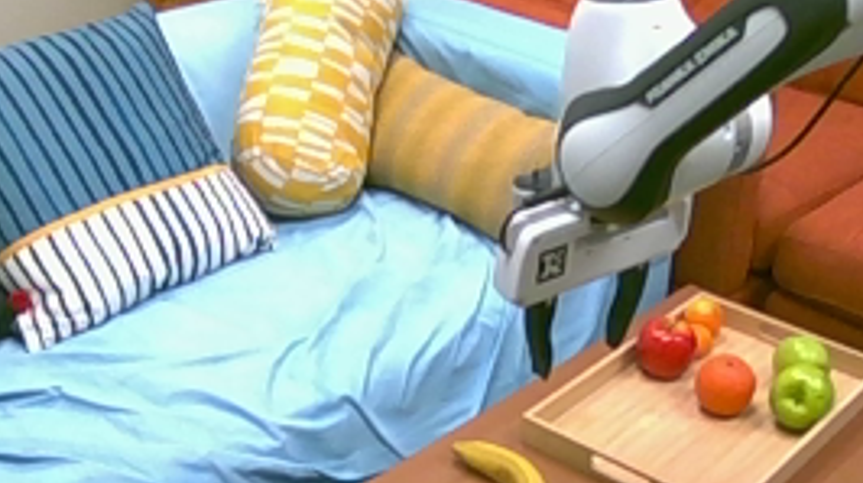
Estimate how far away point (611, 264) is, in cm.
113.5
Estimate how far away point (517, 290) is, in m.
1.078
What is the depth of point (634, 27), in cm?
97.3
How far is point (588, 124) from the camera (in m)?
0.909
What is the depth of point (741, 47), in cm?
81.9
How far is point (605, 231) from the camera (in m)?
1.111
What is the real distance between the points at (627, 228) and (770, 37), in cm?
33.1
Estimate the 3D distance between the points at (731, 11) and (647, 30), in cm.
16.4
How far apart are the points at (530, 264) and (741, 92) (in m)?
0.280
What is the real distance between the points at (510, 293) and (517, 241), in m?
0.047
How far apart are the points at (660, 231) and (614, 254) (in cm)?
5.4
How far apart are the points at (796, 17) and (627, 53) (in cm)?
21.2
